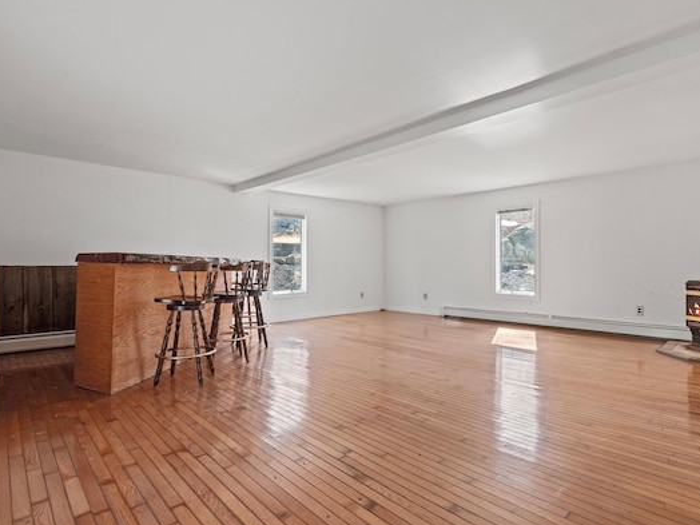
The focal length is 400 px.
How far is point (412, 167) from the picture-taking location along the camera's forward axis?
563cm

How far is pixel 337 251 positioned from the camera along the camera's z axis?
8.52 m

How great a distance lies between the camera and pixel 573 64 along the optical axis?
107 inches

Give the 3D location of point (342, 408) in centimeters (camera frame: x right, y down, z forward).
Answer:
(-5, 107, 289)

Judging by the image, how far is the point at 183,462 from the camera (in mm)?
2120

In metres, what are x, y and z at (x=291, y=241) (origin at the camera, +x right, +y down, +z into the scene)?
(-1.11, -0.41, 7.86)

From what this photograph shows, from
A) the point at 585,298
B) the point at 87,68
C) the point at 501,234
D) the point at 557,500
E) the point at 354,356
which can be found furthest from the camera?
the point at 501,234

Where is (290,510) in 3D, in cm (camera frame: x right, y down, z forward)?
(-25, 105, 167)

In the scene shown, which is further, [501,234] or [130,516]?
[501,234]

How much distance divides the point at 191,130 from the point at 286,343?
281 cm

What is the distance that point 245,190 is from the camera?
22.2ft

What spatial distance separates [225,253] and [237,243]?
28 cm

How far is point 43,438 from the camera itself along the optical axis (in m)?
2.49

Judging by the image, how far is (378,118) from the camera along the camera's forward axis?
151 inches

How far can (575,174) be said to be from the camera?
19.1 ft

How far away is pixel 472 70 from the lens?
284cm

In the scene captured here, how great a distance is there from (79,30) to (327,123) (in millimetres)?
2052

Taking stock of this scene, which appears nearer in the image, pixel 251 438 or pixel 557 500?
pixel 557 500

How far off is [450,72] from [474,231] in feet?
16.4

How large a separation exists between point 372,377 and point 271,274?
4229 millimetres

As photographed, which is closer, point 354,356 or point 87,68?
point 87,68

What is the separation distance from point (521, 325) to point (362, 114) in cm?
481

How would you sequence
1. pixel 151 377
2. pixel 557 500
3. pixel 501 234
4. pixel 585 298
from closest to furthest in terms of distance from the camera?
pixel 557 500 → pixel 151 377 → pixel 585 298 → pixel 501 234
